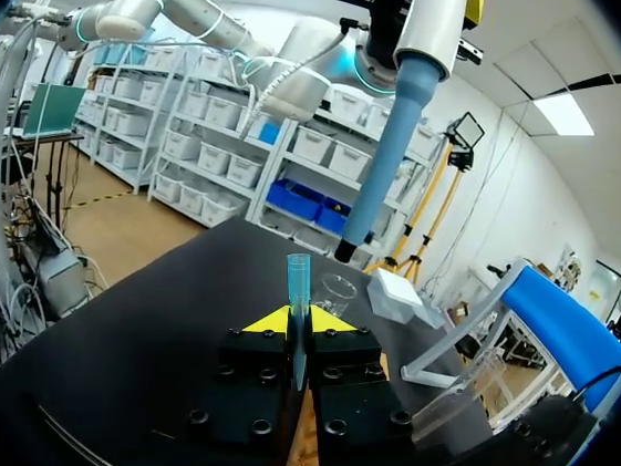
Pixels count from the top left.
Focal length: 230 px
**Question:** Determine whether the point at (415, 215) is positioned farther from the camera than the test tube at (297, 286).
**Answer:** yes

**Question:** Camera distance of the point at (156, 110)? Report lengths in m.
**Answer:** 1.71

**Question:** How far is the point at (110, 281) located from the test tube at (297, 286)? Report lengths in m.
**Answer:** 1.47

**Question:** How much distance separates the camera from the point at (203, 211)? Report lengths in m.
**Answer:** 1.93

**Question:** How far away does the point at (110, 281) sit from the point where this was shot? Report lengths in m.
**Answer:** 0.97

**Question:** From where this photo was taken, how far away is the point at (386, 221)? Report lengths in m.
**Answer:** 2.29

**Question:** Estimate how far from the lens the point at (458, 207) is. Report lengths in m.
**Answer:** 2.16

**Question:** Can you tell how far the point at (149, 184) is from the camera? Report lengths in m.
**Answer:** 2.10

